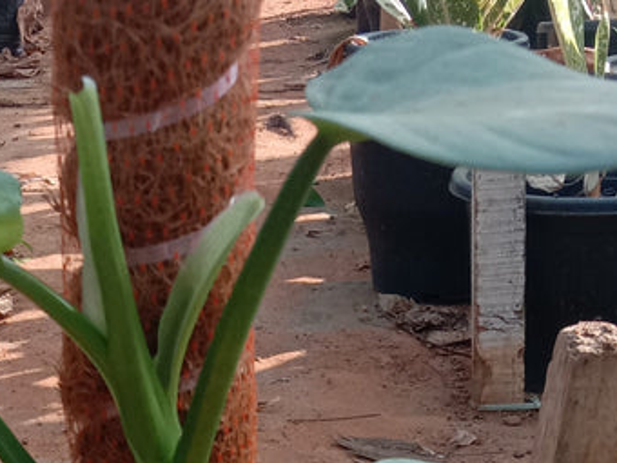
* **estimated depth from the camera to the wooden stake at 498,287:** 1.70 m
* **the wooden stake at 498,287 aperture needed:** 0.05 m
